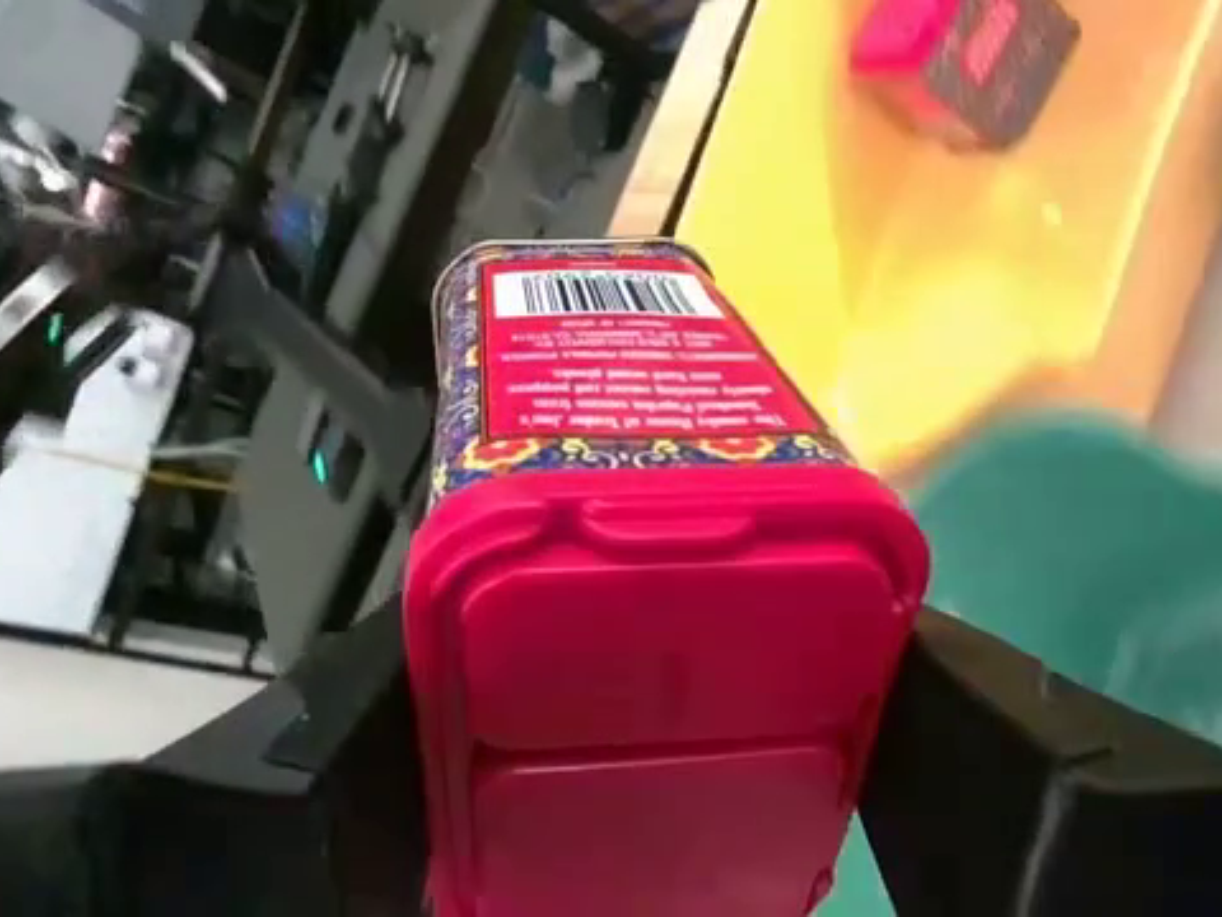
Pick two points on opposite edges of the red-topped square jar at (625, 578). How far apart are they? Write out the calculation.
Actual size ≈ 4.6 cm
Opposite edges: (406, 578), (927, 578)
Size in pixels = 927 − 406 = 521 px
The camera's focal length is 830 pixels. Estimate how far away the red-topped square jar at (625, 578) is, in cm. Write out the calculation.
Distance from the camera = focal length × actual size ÷ size in pixels = 830 × 4.6 ÷ 521 = 7.3 cm
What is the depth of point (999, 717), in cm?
6.7
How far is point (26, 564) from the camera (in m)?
2.704
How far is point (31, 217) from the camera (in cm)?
25.5
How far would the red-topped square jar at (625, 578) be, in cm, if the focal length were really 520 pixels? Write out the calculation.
Distance from the camera = focal length × actual size ÷ size in pixels = 520 × 4.6 ÷ 521 = 4.6 cm
